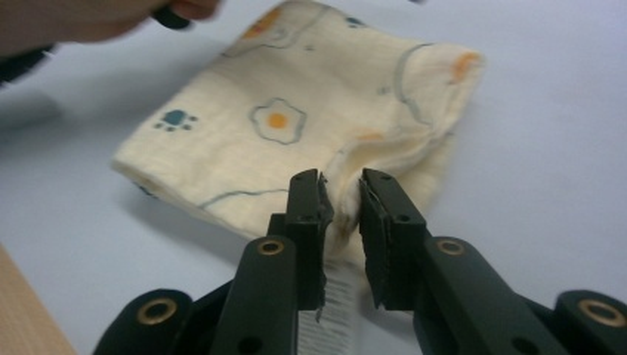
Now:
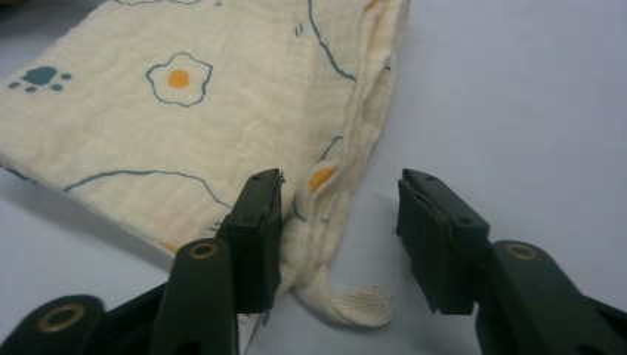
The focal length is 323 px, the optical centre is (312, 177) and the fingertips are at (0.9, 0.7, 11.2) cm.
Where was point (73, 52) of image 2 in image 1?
[196, 98]
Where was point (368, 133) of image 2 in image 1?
[431, 184]
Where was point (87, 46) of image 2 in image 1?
[206, 93]
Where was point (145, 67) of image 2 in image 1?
[249, 109]
